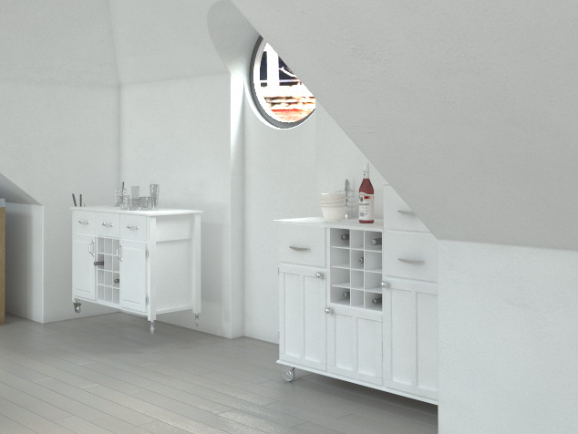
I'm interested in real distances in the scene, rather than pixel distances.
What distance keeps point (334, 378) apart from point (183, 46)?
2511 millimetres

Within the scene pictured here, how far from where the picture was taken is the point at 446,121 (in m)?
2.83

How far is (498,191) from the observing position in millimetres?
3097

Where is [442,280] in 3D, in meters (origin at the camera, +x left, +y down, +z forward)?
(-0.67, 0.28, 3.67)

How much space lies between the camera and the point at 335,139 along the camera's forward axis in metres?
4.99

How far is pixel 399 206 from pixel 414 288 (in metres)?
0.40

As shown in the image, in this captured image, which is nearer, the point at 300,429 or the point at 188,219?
the point at 300,429

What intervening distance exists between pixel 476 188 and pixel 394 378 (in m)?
1.38

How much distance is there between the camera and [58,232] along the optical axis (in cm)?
626

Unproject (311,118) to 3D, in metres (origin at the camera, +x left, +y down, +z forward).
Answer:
(-0.15, -0.65, 5.30)

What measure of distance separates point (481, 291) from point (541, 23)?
61.7 inches

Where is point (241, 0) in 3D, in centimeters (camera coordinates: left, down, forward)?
(16, -74, 270)

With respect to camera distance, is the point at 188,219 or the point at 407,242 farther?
the point at 188,219

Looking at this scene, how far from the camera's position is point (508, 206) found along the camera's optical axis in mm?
3160

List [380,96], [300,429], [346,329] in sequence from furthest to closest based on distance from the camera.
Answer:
1. [346,329]
2. [300,429]
3. [380,96]

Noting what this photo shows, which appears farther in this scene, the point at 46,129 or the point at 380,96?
the point at 46,129

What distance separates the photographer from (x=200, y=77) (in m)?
5.86

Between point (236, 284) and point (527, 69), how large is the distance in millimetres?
3648

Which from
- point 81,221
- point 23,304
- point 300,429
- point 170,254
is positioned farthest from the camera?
point 23,304

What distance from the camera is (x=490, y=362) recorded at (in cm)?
353

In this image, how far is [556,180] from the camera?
2.86 m

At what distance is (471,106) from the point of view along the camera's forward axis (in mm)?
2689

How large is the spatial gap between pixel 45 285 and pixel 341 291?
277 centimetres
